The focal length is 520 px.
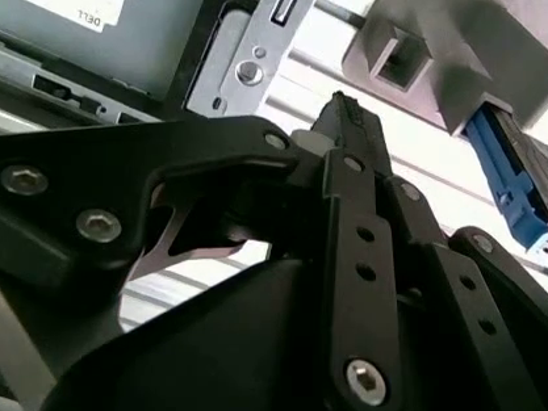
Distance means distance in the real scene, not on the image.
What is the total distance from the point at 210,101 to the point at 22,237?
0.130 metres

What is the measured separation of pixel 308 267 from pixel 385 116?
0.302 meters

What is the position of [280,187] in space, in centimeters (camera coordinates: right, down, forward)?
(0.2, -0.4, 11.1)

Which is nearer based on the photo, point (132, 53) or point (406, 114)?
point (132, 53)

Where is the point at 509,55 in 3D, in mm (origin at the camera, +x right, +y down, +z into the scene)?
(125, -79, 261)

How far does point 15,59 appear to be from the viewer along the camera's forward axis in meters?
0.194

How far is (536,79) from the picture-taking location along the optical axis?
0.727 ft

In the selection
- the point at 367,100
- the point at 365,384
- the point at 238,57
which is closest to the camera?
the point at 365,384

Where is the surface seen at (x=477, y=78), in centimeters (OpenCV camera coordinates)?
(13.3, -8.3, 32.6)

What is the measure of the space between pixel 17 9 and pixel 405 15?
0.754 ft

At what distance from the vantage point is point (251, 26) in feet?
0.576

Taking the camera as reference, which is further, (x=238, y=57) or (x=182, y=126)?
(x=238, y=57)

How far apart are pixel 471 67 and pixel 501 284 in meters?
0.272

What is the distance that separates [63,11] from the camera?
191 mm

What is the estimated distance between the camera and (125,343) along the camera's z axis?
0.218 feet

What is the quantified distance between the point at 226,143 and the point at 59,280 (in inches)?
1.77

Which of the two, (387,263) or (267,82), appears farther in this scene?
(267,82)

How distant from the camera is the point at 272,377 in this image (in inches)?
2.75

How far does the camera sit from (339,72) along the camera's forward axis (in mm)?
358

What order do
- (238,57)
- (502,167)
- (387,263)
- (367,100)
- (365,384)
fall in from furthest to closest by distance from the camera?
1. (367,100)
2. (502,167)
3. (238,57)
4. (387,263)
5. (365,384)

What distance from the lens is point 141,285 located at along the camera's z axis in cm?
49.3

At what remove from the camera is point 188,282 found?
0.486 meters
